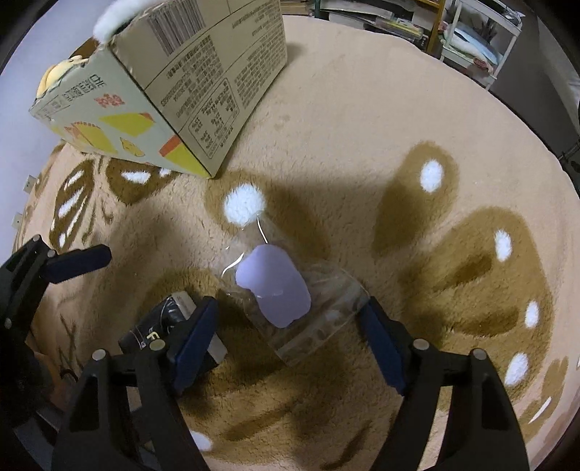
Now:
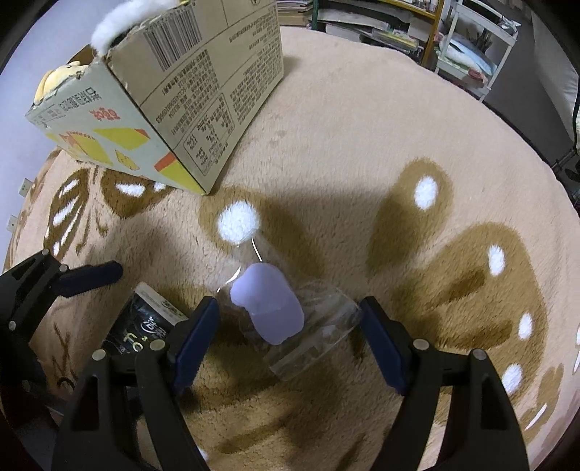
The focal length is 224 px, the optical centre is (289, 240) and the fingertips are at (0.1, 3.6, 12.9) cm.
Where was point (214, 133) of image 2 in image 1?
[219, 116]
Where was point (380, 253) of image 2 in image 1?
[386, 236]
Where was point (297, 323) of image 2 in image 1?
[303, 305]
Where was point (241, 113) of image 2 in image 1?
[245, 98]
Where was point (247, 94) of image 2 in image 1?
[251, 80]
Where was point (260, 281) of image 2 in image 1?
[266, 263]
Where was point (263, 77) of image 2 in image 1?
[267, 63]
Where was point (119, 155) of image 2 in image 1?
[124, 143]
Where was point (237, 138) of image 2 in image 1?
[242, 122]
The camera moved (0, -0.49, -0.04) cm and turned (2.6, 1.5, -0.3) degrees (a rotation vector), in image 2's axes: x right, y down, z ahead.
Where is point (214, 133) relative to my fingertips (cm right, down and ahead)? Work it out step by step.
Same point in image 1: (219, 116)
Lens distortion: too large to triangulate
Depth by eye ≈ 11.6 cm
Right of the camera ≈ -4.4 cm
Down from the camera ≈ -6.4 cm
From the fingertips = (right, down, depth) - fingertips = (-4.4, -6.4, 11.6) - (0.1, 3.6, 12.9) = (-4.5, -10.0, -1.3) cm
Would closing now pinch that exact spot? no
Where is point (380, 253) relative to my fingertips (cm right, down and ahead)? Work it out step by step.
Same point in image 1: (386, 236)
Lens distortion: small
Without the rotation = (386, 236) rotated by (-2.6, -1.5, 0.3) degrees = (379, 247)
Parallax in y = 247 - 253 = -6 px, too small to triangulate
Depth by eye ≈ 12.3 cm
Right of the camera ≈ 5.3 cm
Down from the camera ≈ 0.8 cm
From the fingertips = (right, down, depth) - fingertips = (5.3, 0.8, 12.3) - (0.1, 3.6, 12.9) = (5.2, -2.8, -0.6) cm
Would closing now pinch that exact spot? no
